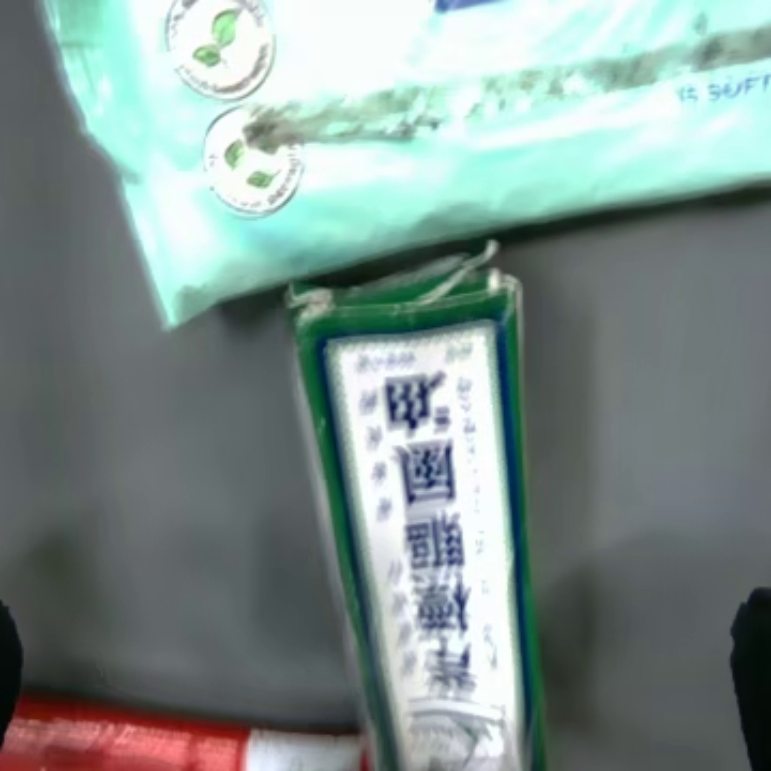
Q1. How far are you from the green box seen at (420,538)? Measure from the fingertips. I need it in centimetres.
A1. 1.6

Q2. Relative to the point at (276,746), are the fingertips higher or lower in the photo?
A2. higher

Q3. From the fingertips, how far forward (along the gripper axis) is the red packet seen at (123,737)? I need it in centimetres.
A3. 3.1

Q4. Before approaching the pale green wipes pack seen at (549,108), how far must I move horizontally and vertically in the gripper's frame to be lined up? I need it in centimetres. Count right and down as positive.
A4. (2.3, -6.5)

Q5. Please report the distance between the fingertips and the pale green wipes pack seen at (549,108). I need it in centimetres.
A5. 7.4

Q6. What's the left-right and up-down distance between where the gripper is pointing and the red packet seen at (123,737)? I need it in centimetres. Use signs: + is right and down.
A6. (-5.5, 6.4)

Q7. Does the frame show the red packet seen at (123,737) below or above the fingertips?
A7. below

